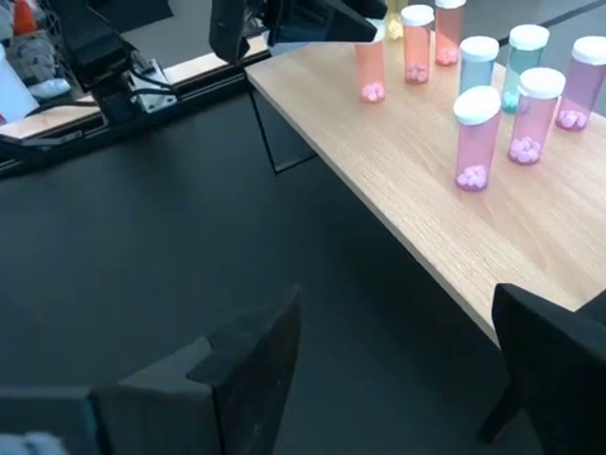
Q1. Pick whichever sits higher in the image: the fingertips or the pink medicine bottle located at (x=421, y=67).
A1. The pink medicine bottle located at (x=421, y=67)

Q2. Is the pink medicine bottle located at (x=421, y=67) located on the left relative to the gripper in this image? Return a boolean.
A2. False

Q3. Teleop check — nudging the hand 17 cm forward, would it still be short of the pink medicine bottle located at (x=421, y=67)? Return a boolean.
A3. True

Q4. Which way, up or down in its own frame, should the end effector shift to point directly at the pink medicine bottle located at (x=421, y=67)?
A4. Up

